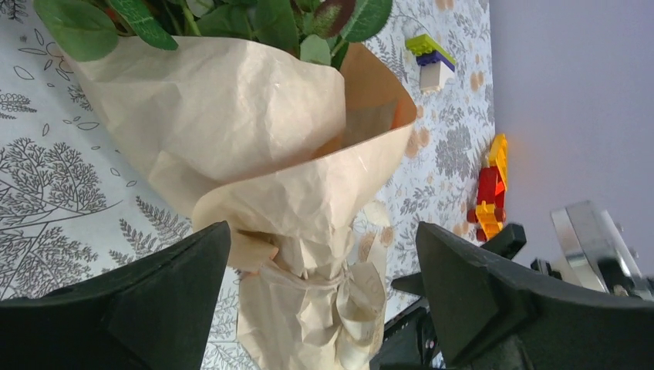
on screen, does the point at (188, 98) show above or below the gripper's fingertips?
Above.
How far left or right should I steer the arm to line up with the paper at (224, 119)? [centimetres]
4.9 centimetres to the left.
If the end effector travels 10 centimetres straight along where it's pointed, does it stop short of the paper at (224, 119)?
Nope.
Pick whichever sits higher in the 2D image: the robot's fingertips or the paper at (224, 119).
The paper at (224, 119).
